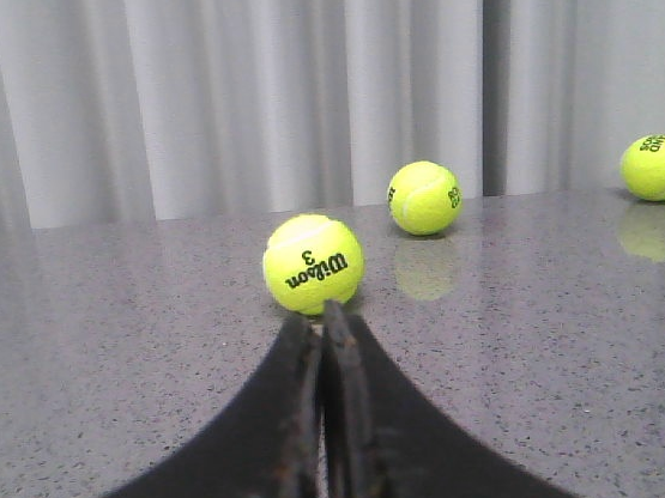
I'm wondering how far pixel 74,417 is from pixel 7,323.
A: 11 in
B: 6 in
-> B
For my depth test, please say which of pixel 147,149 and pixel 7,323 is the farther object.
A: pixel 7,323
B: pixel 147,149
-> B
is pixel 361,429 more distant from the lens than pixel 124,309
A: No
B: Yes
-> A
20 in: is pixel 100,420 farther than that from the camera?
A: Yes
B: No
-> B
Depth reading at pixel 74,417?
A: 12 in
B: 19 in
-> A
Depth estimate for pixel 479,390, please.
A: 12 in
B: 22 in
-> A
